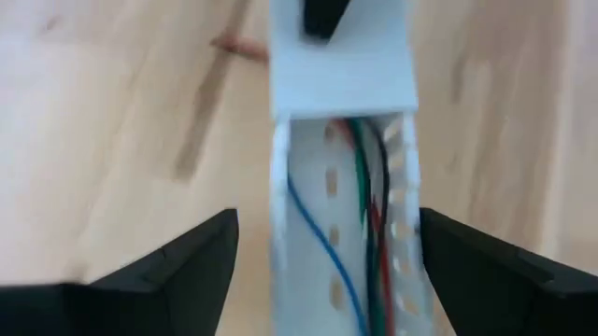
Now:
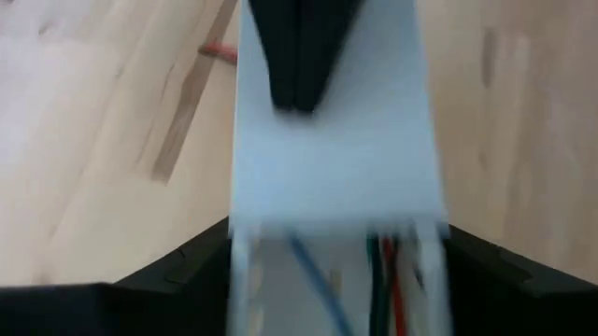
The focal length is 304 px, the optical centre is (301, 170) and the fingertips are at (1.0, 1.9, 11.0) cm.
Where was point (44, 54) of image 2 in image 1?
[48, 53]
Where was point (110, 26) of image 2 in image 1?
[121, 27]
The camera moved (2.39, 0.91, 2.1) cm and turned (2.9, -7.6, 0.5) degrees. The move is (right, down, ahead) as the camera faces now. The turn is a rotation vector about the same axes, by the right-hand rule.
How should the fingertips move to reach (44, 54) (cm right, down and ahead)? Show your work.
Match in image 1: (48, 53)
Lens distortion: small
Without the rotation = (48, 53) rotated by (-2.9, 7.6, -0.5) degrees = (112, 82)
Shift in x = 112 - 44 = 68 px
Pixels from centre = 112 - 301 = -189 px
Depth = (focal length · move right - pixels from centre · move ahead) / shift = (304 · 2.39 - (-189) · 2.1) / 68 = (726.56 - (-396.9)) / 68 = 1123.46 / 68 = 16.5 cm
Right of the camera ≈ -14.2 cm
Down from the camera ≈ -6.4 cm
From the fingertips = (right, down, depth) - fingertips = (-14.2, -6.4, 16.5) - (1.0, 1.9, 11.0) = (-15.2, -8.3, 5.5) cm
If I closed now, would that point be between the fingertips? no
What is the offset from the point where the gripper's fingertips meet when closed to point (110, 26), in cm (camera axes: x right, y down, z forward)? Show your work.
Match in image 1: (121, 27)
Lens distortion: small
Without the rotation = (121, 27) rotated by (-2.9, 7.6, -0.5) degrees = (174, 55)
Shift in x = 174 - 110 = 64 px
Pixels from centre = 174 - 301 = -127 px
Depth = (focal length · move right - pixels from centre · move ahead) / shift = (304 · 2.39 - (-127) · 2.1) / 64 = (726.56 - (-266.7)) / 64 = 993.26 / 64 = 15.5 cm
Right of the camera ≈ -9.9 cm
Down from the camera ≈ -7.5 cm
From the fingertips = (right, down, depth) - fingertips = (-9.9, -7.5, 15.5) - (1.0, 1.9, 11.0) = (-10.9, -9.4, 4.5) cm
If I closed now, would that point be between the fingertips? no
